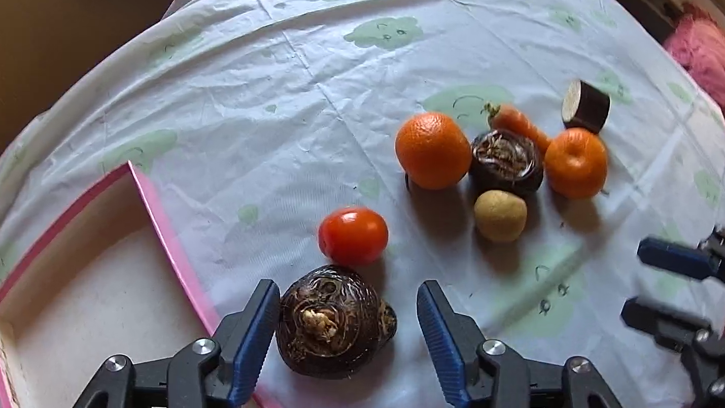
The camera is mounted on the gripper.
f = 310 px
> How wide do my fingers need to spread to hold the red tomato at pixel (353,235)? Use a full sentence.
The red tomato at pixel (353,235) has a width of 3.0 centimeters.
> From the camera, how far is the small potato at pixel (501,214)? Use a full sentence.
The range from the camera to the small potato at pixel (501,214) is 12.9 centimeters.
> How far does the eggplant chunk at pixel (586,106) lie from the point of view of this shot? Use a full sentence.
The eggplant chunk at pixel (586,106) lies at roughly 15.3 centimeters from the camera.
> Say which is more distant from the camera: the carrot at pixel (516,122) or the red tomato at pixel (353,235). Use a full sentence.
Depth comparison of the carrot at pixel (516,122) and the red tomato at pixel (353,235): the farther is the carrot.
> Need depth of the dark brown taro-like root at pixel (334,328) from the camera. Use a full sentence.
The range from the camera to the dark brown taro-like root at pixel (334,328) is 10.7 centimeters.
